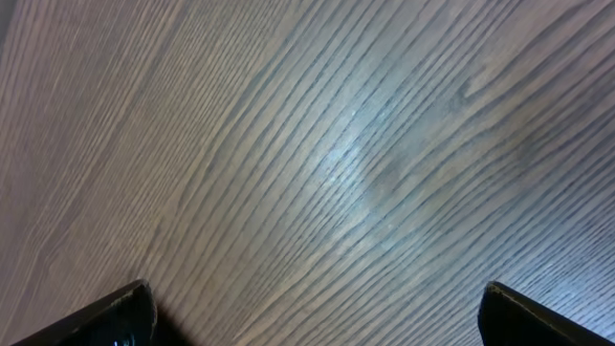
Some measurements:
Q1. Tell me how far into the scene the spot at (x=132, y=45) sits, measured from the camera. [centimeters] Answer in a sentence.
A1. From the viewpoint of this photo, the spot at (x=132, y=45) is 28.9cm away.

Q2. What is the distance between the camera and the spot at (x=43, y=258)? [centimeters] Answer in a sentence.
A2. The photo places the spot at (x=43, y=258) at a depth of 37.8cm.

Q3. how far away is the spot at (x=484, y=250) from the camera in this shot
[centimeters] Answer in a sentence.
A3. In this image, the depth of the spot at (x=484, y=250) is roughly 21.4cm.

